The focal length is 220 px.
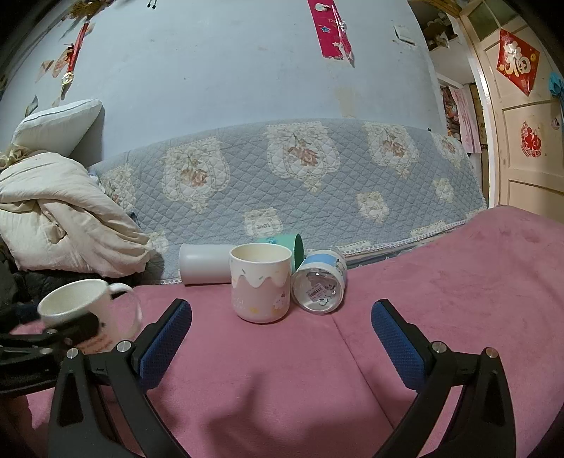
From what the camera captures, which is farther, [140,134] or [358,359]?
[140,134]

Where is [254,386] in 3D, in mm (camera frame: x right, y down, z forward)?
(-26, 142, 169)

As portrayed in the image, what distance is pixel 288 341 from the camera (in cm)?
23.8

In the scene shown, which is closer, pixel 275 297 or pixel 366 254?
pixel 275 297

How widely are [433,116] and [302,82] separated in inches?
21.66

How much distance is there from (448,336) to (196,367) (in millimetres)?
283

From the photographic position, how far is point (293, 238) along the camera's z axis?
0.379 meters

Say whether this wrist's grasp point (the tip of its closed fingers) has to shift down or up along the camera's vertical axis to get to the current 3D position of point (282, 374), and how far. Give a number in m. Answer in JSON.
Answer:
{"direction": "down", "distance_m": 0.100}

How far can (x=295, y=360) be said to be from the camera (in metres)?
0.204

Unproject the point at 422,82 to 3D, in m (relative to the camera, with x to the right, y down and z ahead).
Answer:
(0.574, -0.635, 0.572)

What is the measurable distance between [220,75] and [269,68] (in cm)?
15.9

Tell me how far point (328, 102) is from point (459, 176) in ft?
1.730

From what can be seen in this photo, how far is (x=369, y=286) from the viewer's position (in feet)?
1.106

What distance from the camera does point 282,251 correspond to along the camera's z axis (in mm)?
300

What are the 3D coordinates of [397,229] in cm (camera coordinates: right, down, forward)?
(30.3, -2.1, 51.4)

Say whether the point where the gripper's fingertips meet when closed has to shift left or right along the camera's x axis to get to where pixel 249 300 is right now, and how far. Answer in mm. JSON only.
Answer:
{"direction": "left", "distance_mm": 41}

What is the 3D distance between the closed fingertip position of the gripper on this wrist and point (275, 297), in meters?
0.138

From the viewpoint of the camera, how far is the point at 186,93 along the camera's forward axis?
1.742ft

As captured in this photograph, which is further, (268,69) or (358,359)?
(268,69)

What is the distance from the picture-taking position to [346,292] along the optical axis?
13.44 inches

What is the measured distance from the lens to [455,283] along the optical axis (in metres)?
0.259

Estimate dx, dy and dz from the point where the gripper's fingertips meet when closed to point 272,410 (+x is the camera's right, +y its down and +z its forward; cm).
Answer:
(-0.9, 11.2, 1.2)

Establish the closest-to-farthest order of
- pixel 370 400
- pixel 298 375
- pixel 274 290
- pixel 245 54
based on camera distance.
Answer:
pixel 370 400, pixel 298 375, pixel 274 290, pixel 245 54

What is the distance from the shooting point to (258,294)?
0.834ft

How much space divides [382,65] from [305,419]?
96.7 centimetres

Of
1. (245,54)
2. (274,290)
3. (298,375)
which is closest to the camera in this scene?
(298,375)

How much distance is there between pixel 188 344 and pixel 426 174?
73.1cm
